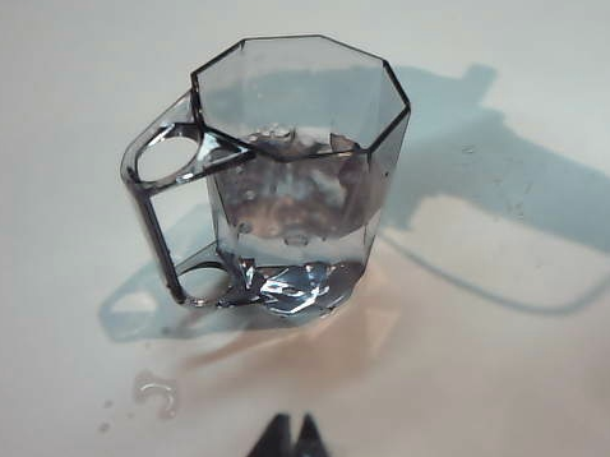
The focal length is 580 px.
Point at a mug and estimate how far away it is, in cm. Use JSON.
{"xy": [295, 120], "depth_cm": 25.7}
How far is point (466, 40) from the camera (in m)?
0.45
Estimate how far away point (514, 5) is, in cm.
50.1
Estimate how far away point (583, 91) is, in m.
0.42
